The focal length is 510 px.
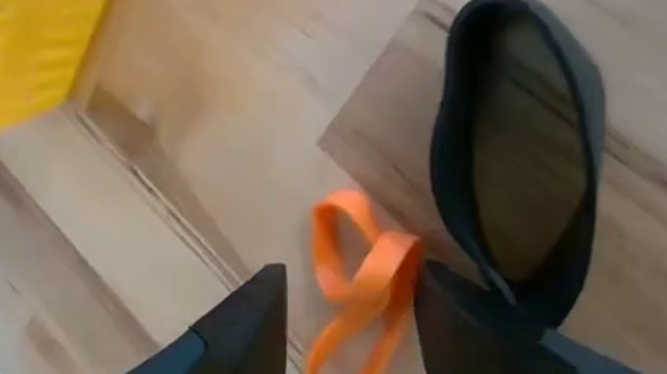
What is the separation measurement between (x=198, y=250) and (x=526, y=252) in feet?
0.275

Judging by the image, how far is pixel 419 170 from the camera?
106 mm

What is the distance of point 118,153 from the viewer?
14.4 centimetres

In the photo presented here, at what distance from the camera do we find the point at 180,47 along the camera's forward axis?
4.95 inches

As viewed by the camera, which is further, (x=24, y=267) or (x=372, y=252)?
(x=24, y=267)

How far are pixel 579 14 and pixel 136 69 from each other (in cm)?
10.4

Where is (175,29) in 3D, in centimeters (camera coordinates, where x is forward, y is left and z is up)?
(12.5, 3.9, 3.9)

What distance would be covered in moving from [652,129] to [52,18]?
0.410ft

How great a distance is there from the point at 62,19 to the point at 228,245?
6.8 centimetres

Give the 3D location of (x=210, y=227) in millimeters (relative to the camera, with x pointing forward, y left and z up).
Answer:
(135, 33, -11)

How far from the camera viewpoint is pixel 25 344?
194 mm

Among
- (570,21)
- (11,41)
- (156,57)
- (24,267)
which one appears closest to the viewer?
(570,21)

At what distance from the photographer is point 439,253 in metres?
0.108

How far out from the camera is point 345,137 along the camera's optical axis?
11.2 centimetres

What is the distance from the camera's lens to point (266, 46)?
0.377ft

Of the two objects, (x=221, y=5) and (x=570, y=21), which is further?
(x=221, y=5)

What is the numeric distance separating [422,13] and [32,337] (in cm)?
18.5

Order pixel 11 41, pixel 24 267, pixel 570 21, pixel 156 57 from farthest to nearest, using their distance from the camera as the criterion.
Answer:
pixel 24 267, pixel 156 57, pixel 11 41, pixel 570 21

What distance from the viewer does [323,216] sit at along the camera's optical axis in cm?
11.6

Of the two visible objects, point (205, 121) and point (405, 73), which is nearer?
point (405, 73)

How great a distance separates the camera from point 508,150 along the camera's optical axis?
0.097 meters

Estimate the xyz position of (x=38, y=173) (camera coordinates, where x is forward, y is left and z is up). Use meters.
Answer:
(0.163, 0.097, 0.004)

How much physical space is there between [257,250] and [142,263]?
4.4 centimetres
